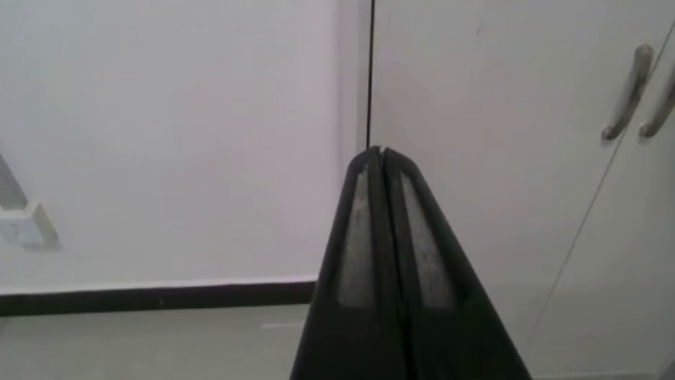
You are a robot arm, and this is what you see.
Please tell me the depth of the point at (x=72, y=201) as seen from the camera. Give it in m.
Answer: 0.69
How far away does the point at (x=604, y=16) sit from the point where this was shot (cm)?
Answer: 34
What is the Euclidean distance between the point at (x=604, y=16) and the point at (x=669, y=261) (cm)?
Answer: 33
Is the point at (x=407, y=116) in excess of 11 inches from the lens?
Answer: yes
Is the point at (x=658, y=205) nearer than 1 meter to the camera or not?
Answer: yes
